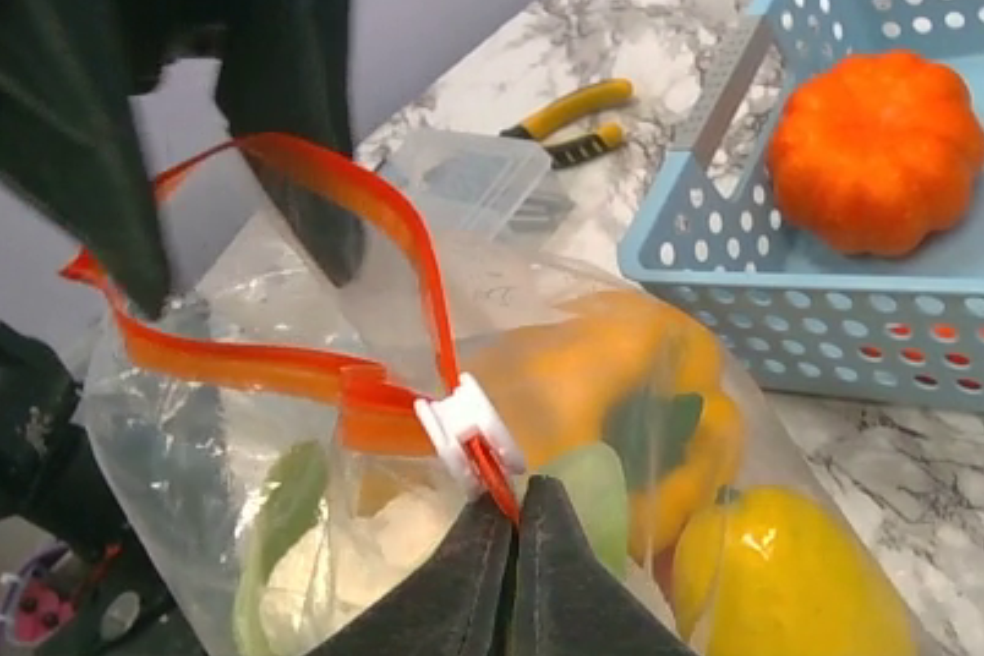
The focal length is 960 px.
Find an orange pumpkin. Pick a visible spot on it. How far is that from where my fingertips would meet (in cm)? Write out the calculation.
Where the fingertips would meet: at (525, 499), depth ≈ 14.9 cm
Orange pumpkin: at (877, 157), depth ≈ 36.1 cm
Forward = object depth - fingertip depth = 36.1 - 14.9 = 21.2 cm
Right of the fingertips ≈ 12.4 cm
Down from the fingertips ≈ -10.0 cm
Straight-line distance = √(forward² + right² + down²) = √(21.2² + 12.4² + (-10.0)²) = 26.5 cm
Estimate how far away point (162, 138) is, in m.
0.757
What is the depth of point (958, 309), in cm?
28.3
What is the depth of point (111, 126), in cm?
18.7
